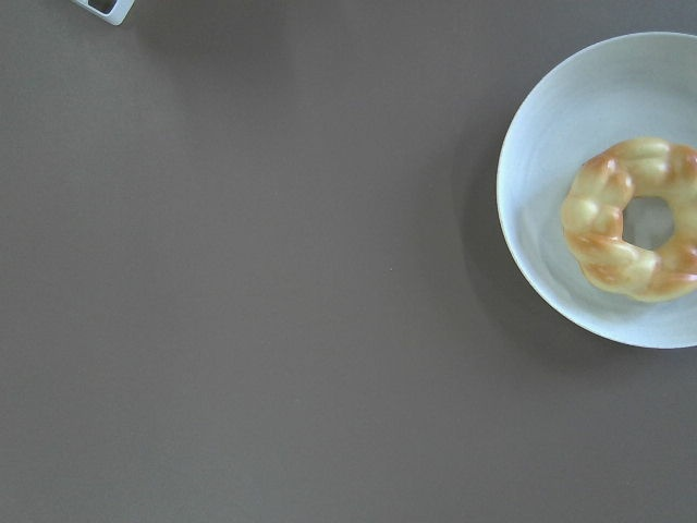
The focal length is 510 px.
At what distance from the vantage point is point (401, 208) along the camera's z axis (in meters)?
0.349

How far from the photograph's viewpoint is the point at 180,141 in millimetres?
365

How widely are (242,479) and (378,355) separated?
0.421ft

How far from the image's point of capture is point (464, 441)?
339 mm

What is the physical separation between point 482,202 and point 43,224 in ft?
1.041

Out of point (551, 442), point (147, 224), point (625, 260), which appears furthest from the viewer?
point (147, 224)

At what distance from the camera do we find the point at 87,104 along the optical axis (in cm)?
37.2

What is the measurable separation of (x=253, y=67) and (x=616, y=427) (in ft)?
1.145

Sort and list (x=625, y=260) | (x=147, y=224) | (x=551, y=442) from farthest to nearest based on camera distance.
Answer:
1. (x=147, y=224)
2. (x=551, y=442)
3. (x=625, y=260)

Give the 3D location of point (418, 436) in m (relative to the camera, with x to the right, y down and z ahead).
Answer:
(0.047, 0.116, 0.342)

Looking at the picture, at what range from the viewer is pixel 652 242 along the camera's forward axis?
0.327 m

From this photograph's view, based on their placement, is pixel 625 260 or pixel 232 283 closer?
pixel 625 260

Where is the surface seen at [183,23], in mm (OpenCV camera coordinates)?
(-120, -175, 368)

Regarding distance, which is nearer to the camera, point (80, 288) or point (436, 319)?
point (436, 319)

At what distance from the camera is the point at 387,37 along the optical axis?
0.354 meters

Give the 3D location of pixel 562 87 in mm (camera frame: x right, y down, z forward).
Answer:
(137, -113, 324)

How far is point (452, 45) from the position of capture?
0.350 metres

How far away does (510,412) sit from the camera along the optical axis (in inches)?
13.28

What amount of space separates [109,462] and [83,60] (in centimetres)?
29.4

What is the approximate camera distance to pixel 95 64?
1.222 feet

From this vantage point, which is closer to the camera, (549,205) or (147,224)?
(549,205)

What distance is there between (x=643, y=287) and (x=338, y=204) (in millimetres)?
201

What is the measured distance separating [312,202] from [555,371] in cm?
20.0
